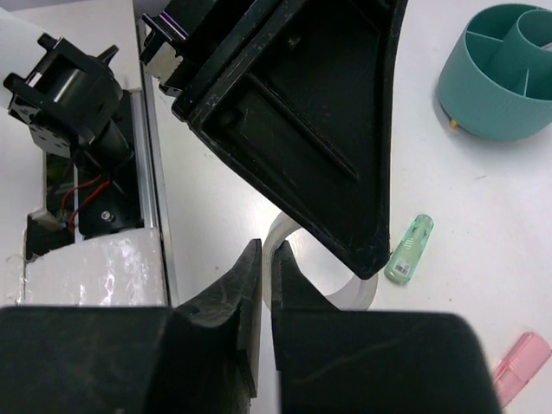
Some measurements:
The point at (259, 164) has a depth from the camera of 10.8 centimeters.
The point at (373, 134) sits 10.6 centimeters from the camera.
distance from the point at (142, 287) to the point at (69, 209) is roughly 13.6 centimeters
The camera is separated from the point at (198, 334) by 4.3 centimeters.
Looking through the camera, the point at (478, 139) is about 43.2 centimeters away.
